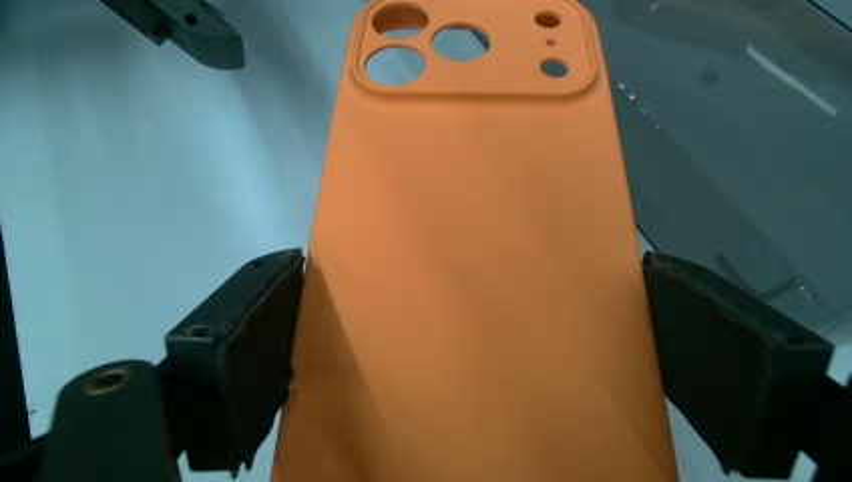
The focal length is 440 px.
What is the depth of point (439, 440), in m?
0.069
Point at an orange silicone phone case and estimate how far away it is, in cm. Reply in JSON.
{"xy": [475, 356], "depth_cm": 7.4}
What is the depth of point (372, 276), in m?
0.081
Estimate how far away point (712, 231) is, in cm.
17.4
